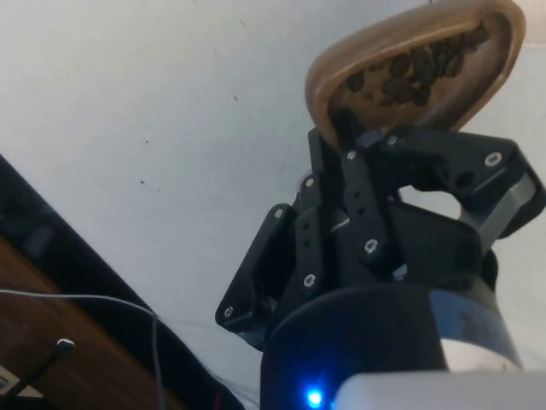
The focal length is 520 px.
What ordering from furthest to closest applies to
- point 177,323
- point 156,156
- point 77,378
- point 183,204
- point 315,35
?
point 77,378, point 177,323, point 183,204, point 156,156, point 315,35

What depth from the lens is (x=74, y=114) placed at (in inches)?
20.09

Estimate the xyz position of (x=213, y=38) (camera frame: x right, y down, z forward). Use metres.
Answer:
(-0.049, -0.141, 0.417)

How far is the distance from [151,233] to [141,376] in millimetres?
531

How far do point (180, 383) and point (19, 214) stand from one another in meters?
0.453

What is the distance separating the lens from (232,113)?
470 millimetres

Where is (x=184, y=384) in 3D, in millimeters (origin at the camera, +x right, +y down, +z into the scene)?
(-169, 321, 981)

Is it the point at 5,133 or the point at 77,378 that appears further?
the point at 77,378

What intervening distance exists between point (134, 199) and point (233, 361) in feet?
1.225

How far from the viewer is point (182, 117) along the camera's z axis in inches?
19.11

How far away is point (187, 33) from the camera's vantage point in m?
0.420

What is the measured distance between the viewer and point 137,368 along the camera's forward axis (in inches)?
40.40

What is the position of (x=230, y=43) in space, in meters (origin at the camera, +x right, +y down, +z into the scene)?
(-0.035, -0.136, 0.418)

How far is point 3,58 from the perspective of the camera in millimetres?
477

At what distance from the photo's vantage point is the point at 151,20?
0.417 m

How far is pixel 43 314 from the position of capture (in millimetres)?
934

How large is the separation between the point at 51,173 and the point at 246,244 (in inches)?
9.17

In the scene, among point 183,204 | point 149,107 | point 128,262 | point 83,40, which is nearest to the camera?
point 83,40

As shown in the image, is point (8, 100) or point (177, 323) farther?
point (177, 323)

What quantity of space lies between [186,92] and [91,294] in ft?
1.678

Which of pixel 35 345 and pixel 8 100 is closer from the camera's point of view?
pixel 8 100

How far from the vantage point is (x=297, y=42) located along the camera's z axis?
1.328ft

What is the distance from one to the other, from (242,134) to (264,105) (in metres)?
0.042
